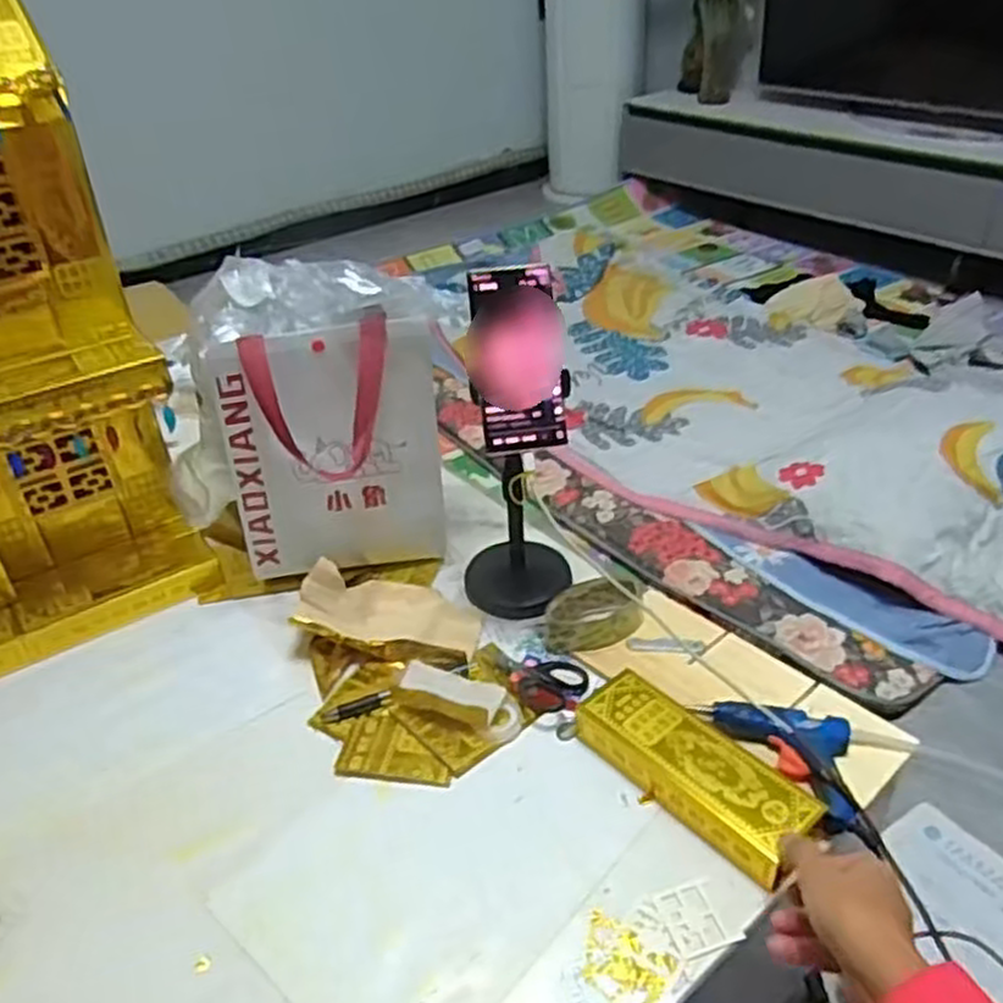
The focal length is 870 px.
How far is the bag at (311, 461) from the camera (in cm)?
83.7
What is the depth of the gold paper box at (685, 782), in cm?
67.0
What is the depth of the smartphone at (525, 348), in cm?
73.9
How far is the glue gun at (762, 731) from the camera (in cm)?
69.7
